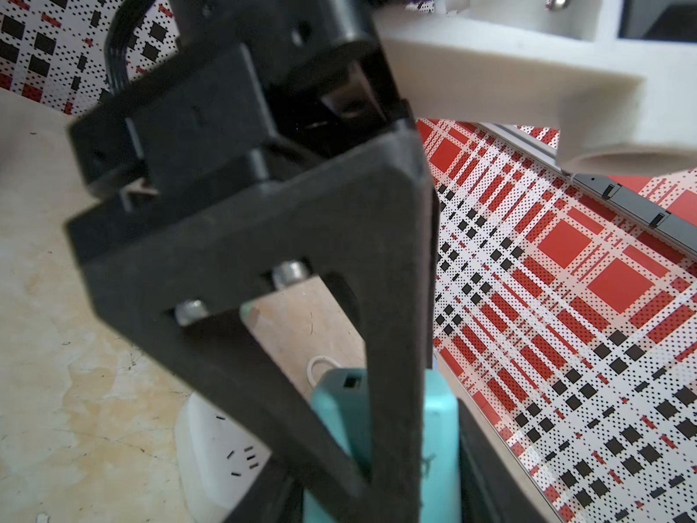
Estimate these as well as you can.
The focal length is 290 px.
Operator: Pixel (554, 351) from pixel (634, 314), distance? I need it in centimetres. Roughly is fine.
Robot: 15 cm
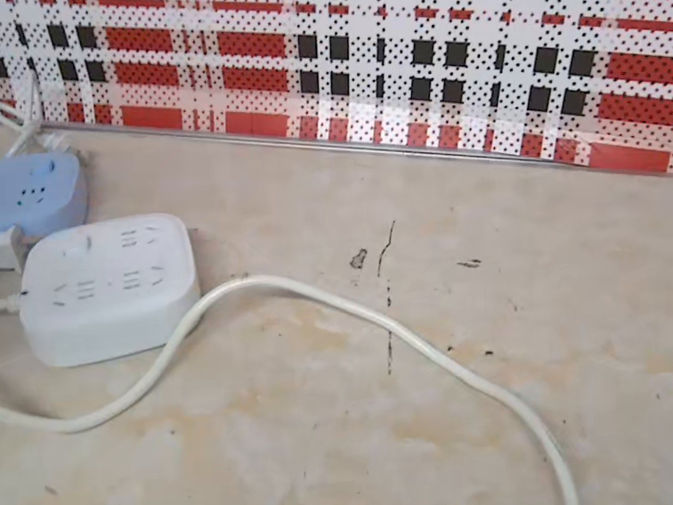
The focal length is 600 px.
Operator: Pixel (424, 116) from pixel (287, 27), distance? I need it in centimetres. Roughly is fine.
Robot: 15 cm
